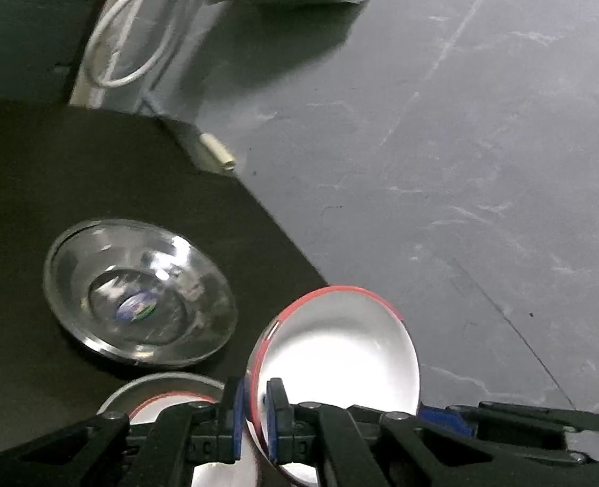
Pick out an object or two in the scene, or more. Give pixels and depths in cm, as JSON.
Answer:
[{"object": "red-rimmed white bowl", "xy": [337, 346], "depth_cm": 18.4}]

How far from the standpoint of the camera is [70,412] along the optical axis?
0.212m

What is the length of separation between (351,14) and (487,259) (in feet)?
1.212

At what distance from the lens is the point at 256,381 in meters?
0.144

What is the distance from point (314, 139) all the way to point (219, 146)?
18.5cm

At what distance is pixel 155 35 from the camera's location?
2.473 ft

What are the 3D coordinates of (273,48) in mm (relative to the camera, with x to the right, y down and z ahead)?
(-34, -314, 588)

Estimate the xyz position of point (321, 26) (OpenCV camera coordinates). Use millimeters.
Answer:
(39, -320, 529)

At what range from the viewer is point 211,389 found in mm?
228

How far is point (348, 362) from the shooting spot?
0.185 metres

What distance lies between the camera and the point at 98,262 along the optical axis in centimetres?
31.2

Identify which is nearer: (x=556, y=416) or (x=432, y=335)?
(x=556, y=416)

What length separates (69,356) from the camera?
243mm

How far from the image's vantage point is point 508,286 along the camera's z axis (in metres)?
0.384

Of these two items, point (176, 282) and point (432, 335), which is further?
point (432, 335)

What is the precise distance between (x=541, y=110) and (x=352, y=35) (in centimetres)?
27.0

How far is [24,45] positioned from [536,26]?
1.193 meters
